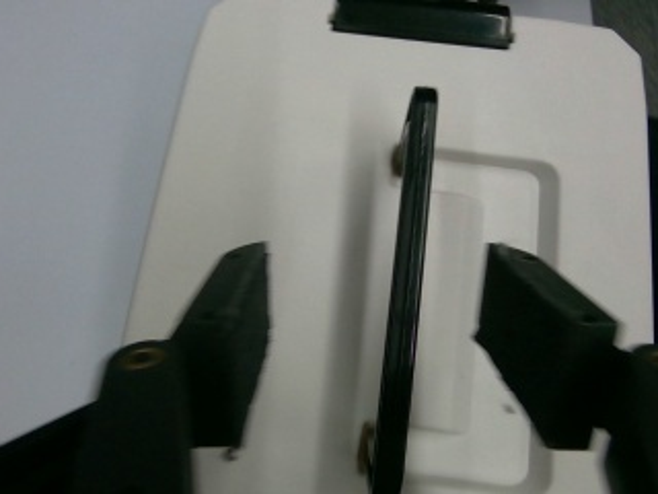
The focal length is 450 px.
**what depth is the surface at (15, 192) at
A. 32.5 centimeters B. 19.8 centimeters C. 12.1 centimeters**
A

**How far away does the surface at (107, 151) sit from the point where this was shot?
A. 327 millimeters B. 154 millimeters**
A

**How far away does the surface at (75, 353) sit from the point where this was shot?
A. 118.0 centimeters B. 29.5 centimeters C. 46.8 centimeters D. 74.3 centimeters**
B

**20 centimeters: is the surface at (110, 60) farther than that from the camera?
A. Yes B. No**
A

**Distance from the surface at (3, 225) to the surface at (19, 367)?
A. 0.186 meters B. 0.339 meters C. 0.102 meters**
C

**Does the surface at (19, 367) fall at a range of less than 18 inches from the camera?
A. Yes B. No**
A

